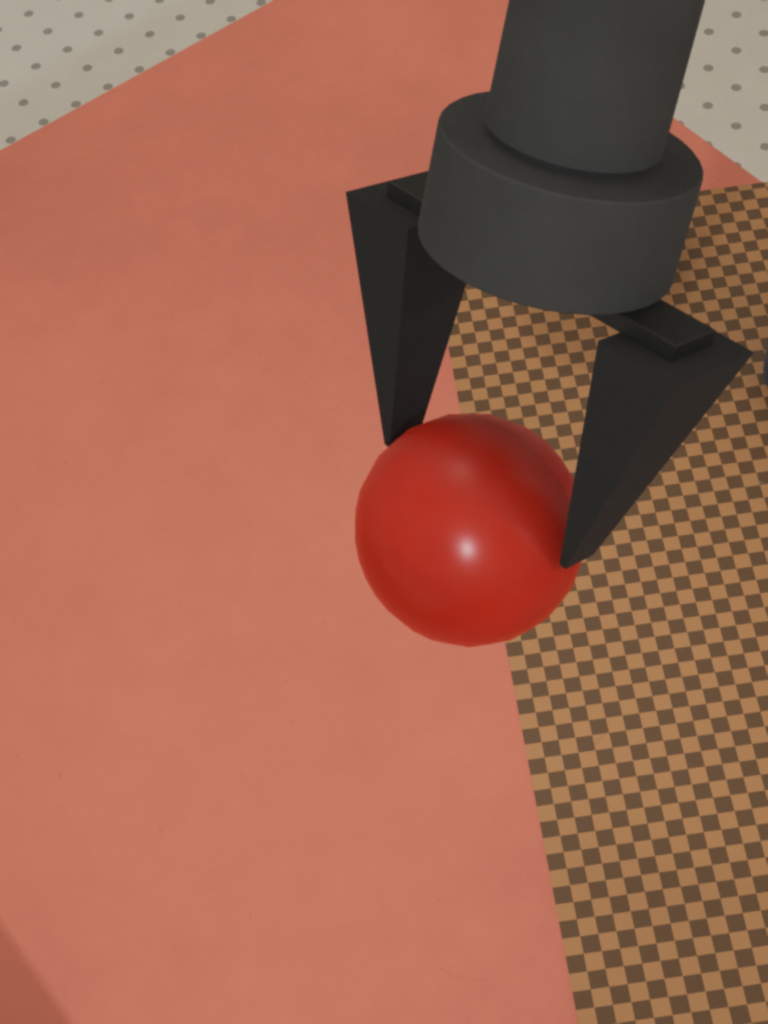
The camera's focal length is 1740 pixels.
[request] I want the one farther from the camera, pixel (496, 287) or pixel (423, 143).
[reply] Pixel (423, 143)
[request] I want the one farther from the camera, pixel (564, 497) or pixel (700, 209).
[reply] Pixel (700, 209)
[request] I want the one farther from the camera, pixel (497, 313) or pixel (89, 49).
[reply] Pixel (89, 49)
